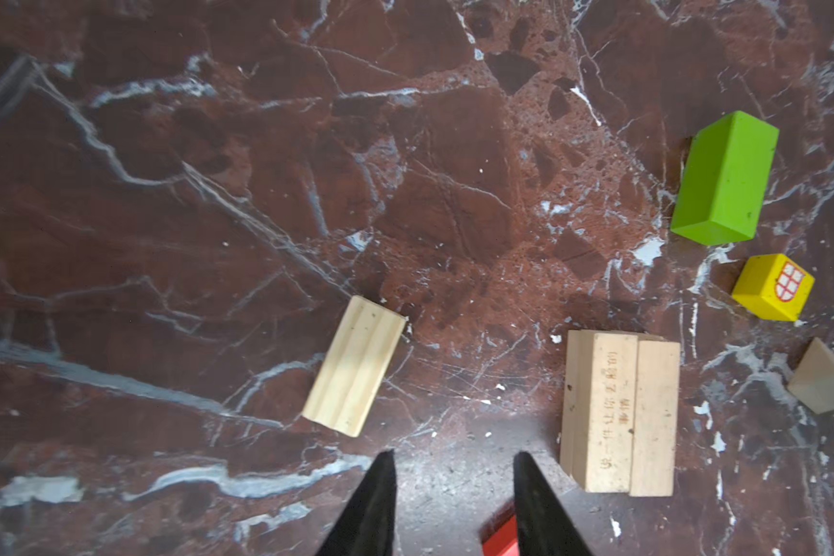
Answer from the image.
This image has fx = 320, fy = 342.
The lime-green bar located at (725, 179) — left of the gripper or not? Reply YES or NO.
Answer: NO.
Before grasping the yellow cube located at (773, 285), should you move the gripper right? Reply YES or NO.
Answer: YES.
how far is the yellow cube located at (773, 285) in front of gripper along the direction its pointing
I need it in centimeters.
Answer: 11cm.
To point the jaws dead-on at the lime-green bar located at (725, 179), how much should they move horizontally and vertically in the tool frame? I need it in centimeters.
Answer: Right 15cm, then up 6cm.
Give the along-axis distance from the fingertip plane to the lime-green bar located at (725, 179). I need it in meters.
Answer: 0.12m.
